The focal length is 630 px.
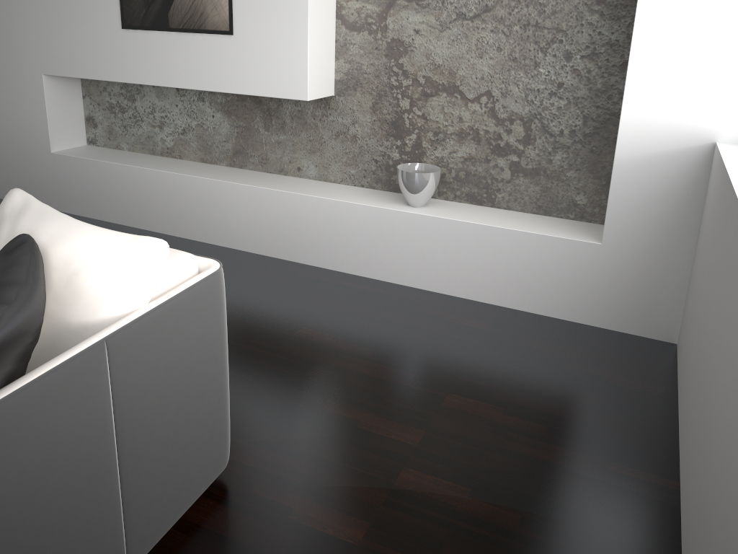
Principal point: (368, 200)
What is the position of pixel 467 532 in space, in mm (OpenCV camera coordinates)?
(259, 874, 1673)

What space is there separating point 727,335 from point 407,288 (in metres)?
1.78

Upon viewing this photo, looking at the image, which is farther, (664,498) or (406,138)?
(406,138)

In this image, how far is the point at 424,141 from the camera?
10.6 feet

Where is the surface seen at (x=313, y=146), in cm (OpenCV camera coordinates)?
(-31, -30, 352)

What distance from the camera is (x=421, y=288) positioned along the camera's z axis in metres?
3.14

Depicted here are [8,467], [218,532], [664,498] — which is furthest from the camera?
[664,498]

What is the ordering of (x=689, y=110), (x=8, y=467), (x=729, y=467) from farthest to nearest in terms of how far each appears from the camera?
1. (x=689, y=110)
2. (x=729, y=467)
3. (x=8, y=467)

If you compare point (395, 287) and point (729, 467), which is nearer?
point (729, 467)

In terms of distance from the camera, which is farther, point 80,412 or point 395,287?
point 395,287

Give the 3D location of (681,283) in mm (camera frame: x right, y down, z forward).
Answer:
(1292, 343, 2624)

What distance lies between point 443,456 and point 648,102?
1.57m

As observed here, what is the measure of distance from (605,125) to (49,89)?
3.24 metres

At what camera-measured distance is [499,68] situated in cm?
299

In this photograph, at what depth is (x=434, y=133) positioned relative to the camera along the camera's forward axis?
3.20 meters

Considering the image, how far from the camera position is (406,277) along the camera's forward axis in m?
3.16

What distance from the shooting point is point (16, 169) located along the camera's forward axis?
4.18 m

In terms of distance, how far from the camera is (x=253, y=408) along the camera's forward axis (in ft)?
7.08

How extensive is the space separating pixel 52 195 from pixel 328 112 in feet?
6.52

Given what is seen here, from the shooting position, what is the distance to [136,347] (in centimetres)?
136

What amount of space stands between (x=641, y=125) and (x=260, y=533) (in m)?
2.01

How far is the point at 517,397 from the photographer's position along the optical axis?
7.47 ft

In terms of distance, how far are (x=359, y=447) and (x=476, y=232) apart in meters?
1.26
